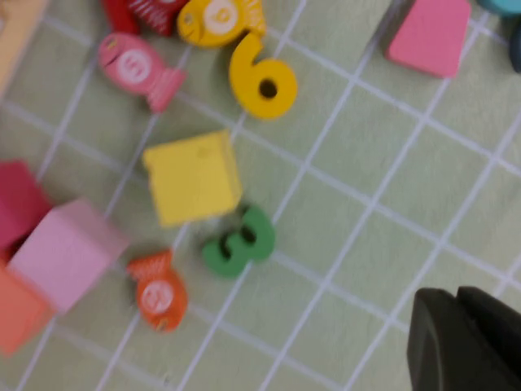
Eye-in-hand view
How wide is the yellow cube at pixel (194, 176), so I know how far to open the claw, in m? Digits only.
0.043
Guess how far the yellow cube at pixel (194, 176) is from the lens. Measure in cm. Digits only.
21.8
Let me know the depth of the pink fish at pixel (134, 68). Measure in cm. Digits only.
23.5
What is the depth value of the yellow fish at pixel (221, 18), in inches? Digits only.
9.0
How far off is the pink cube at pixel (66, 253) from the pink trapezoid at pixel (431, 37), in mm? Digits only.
193
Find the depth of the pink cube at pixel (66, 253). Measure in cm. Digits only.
22.7
